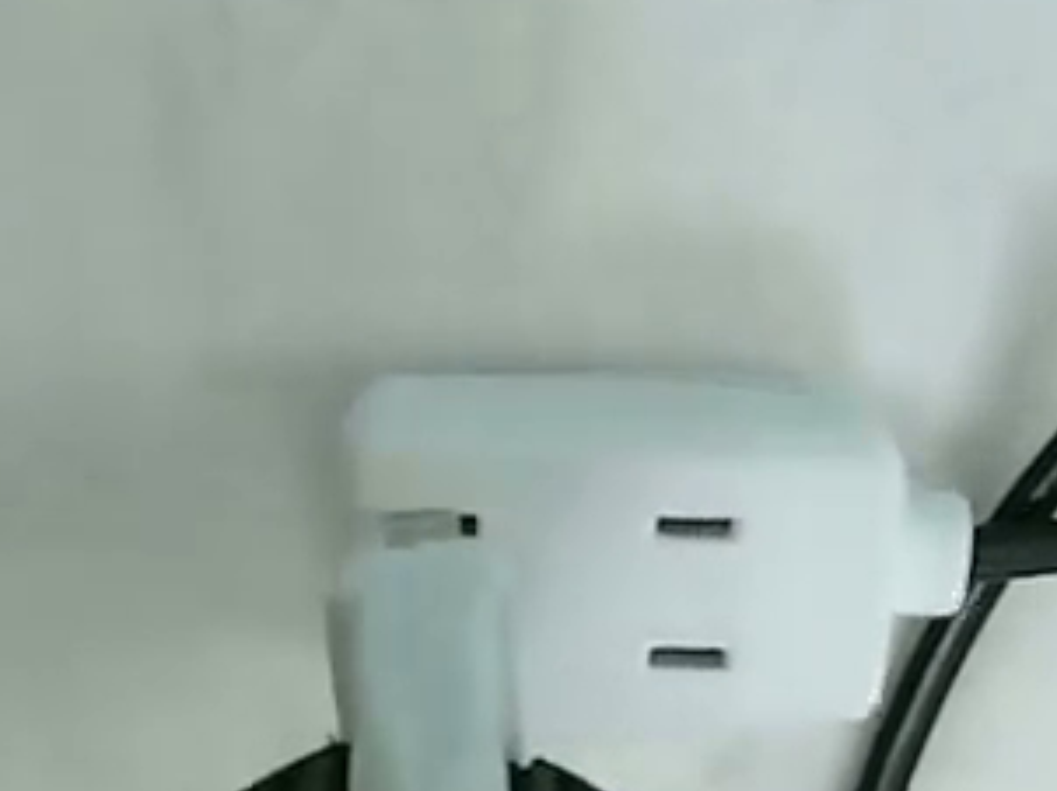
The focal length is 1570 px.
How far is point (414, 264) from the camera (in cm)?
15.1
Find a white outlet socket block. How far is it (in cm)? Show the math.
Position in the image: (712, 547)
Endpoints: (659, 379), (659, 733)
Size in the image = 733 - 379 = 354 px
Physical size ≈ 3.5 cm
Depth = focal length * physical size / size in the image = 1570 * 3.5 / 354 = 15.5 cm
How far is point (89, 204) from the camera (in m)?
0.15
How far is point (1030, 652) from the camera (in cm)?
16.2
